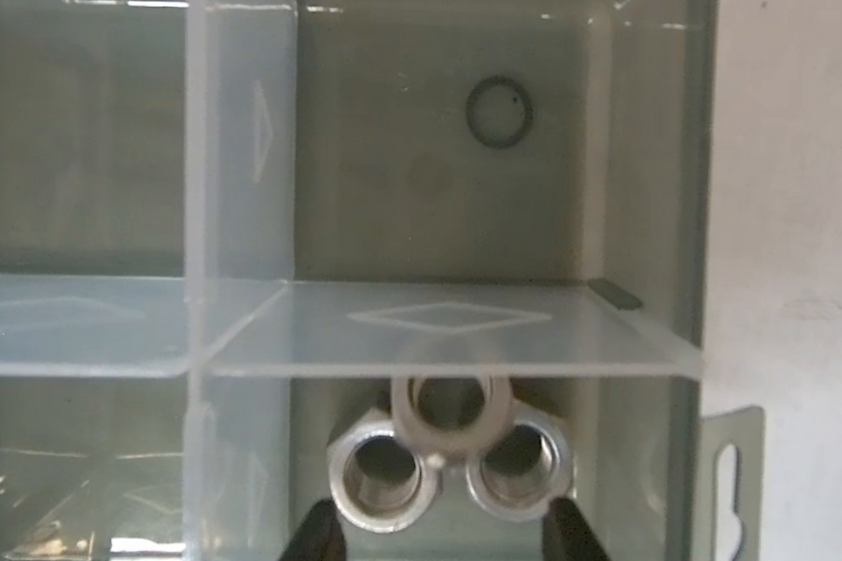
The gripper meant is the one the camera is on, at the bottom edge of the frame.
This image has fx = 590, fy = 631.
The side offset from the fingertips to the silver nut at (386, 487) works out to 1.1 cm left.
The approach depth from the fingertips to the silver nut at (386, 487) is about 2.9 cm.
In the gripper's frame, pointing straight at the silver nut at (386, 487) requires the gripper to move down.
